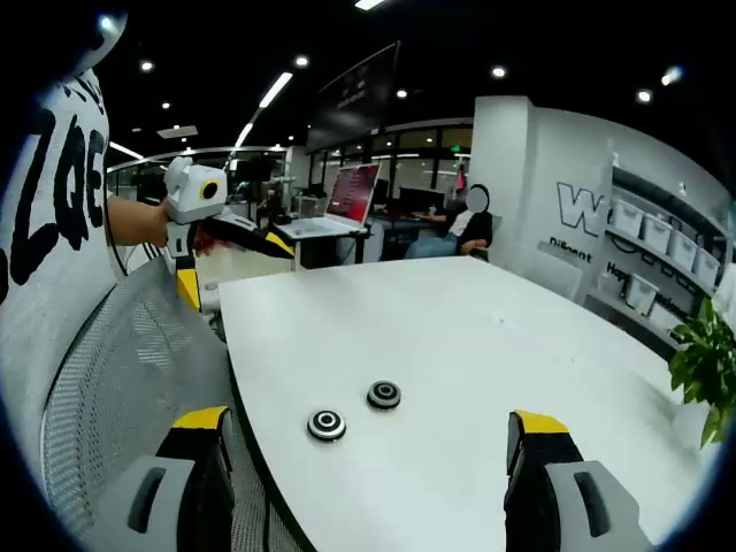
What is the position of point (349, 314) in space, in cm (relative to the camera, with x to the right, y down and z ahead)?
(-4.1, 4.2, 46.4)

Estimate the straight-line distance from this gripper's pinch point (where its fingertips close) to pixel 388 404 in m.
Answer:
0.162

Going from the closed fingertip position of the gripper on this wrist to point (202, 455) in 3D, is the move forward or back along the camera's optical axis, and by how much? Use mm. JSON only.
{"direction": "back", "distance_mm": 72}

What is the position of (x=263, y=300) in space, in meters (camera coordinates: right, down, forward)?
(-0.221, 0.017, 0.473)

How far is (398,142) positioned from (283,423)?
428.5 centimetres

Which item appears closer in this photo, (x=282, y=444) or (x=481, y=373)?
(x=282, y=444)

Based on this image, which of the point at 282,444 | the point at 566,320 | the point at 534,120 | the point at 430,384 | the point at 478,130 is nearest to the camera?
the point at 282,444

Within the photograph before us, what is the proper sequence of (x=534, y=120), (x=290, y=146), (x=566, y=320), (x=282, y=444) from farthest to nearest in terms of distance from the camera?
(x=290, y=146) > (x=534, y=120) > (x=566, y=320) > (x=282, y=444)

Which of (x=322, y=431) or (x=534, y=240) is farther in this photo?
(x=534, y=240)

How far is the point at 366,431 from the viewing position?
0.791 ft

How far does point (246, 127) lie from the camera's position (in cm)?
325.2

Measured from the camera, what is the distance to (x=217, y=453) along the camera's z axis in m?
0.061

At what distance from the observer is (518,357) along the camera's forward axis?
1.262 feet

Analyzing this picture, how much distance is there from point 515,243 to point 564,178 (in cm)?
83.4

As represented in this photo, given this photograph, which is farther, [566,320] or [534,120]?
[534,120]

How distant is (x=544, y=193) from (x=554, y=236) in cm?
41.0

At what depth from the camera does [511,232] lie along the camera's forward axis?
78.38 inches

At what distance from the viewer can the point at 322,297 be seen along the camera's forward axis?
516mm

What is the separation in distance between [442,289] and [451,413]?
1.332ft

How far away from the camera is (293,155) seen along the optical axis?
407.0cm

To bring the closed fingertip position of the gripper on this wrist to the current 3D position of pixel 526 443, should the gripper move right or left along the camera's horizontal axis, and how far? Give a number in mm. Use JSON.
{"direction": "right", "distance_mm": 57}

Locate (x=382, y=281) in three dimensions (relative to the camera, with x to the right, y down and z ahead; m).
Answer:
(0.031, -0.030, 0.636)

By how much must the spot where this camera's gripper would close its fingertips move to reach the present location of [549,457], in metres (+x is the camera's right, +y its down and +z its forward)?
(0.059, -0.004, -0.073)

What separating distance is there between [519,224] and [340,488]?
7.928 feet

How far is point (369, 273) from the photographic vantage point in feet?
2.210

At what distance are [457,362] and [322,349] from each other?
215mm

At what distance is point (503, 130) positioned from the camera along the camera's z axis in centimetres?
181.2
